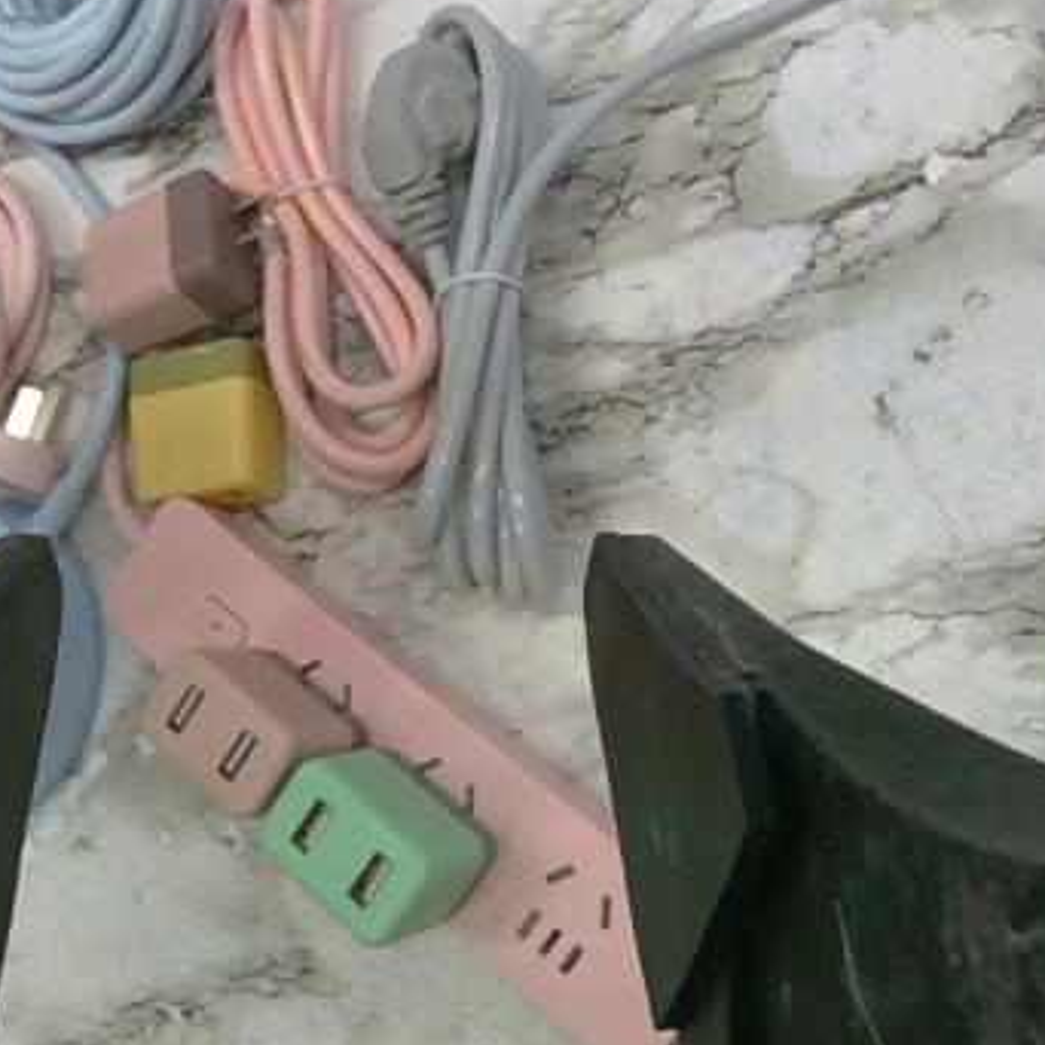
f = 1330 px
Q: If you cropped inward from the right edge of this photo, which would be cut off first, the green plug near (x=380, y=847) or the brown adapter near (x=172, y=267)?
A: the green plug
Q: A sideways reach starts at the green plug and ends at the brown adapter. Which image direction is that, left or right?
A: left
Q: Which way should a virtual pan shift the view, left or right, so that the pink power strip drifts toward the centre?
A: left
